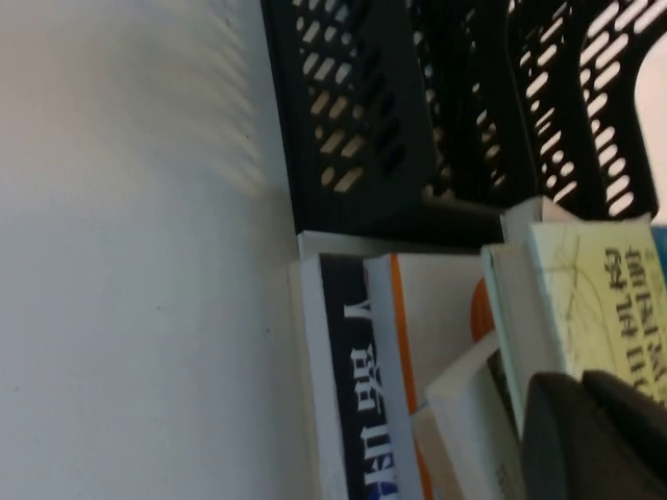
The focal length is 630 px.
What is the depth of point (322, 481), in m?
0.270
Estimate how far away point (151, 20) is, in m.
0.347
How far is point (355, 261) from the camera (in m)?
0.292
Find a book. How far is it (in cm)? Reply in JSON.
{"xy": [350, 445], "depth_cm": 26.5}
